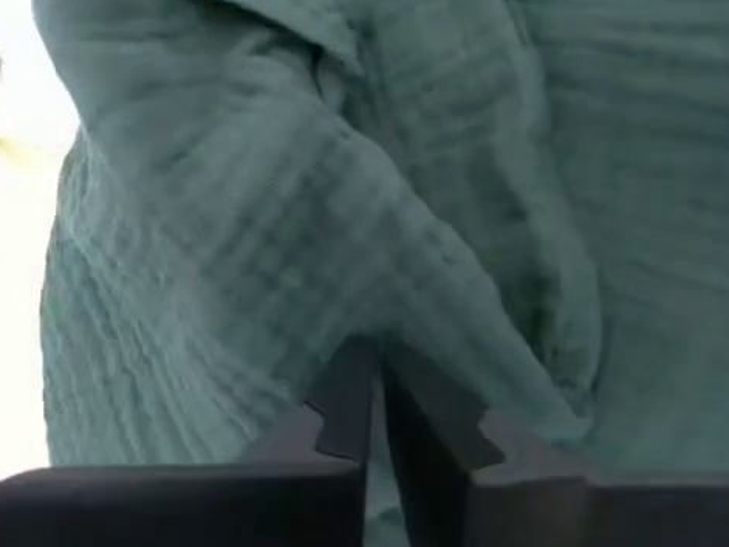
From the camera, how far is the spot at pixel <559, 433>?
a. 5.9cm
b. 22.1cm
c. 42.8cm
d. 11.4cm
d.
How far is the spot at pixel <302, 234> from me, looking through this camera?
a. 11.1cm
b. 18.8cm
a.
What is the distance between the spot at pixel <561, 516> and the spot at pixel <302, 234>, measured point to point?
a. 8.1cm
b. 13.8cm
a.
More than 20cm between the camera and the spot at pixel <259, 161>?
a. No
b. Yes
a.
